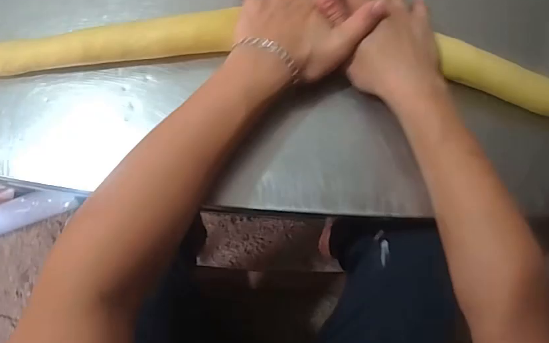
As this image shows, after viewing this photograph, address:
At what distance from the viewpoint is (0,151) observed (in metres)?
0.381

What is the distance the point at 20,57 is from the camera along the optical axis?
376 millimetres

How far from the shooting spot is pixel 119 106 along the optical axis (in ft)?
1.304

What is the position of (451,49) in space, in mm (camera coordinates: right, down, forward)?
(194, -129, 402)

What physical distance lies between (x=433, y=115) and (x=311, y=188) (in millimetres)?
136

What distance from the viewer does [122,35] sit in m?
0.384

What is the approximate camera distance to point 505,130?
0.411m

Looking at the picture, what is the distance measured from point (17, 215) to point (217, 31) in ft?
3.340

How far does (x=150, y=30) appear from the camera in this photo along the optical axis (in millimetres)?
384

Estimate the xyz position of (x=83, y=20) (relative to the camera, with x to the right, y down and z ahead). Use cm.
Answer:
(-22.5, -17.1, 41.7)

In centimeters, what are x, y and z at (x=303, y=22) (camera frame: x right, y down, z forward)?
(2.8, -14.3, 37.4)

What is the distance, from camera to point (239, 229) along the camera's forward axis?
3.767 feet

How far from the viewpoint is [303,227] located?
117.4 cm

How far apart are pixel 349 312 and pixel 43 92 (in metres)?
0.455

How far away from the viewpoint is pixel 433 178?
0.359 meters
